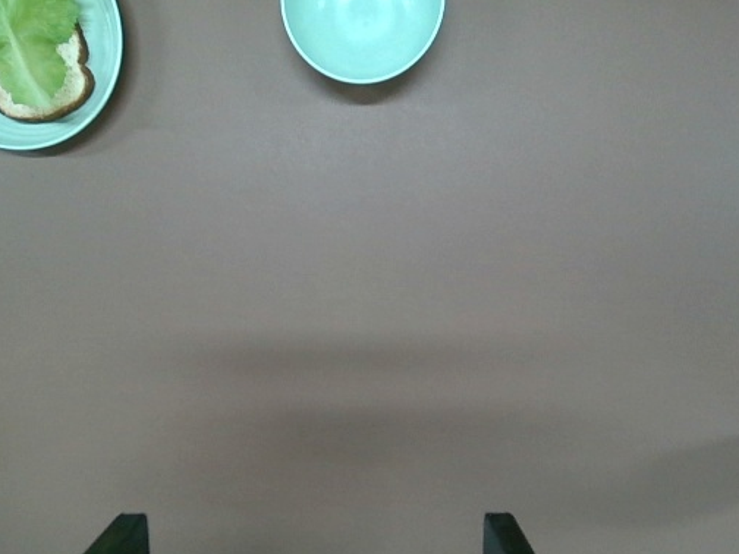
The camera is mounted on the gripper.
Query: Camera distance of the point at <18, 271>? No need to be exact.
Result: 0.55 metres.
Query: Kindly provide the distance between the point at <270, 377> and the point at <195, 352>. No need to be exact.
Result: 0.08 metres.
Query: How far back from the lens is the point at <195, 352>? No need to be exact.
Result: 0.56 metres.
Query: Could you tell me how far apart the point at <510, 40> and the point at <150, 327> really are? No need to be exact.
Result: 0.44 metres.
Query: Report the depth value at the point at <163, 540>. No need to be exact.
Result: 0.59 metres.
Query: distance from the point at <18, 271> to the point at <163, 540>? No need to be exact.
Result: 0.32 metres.
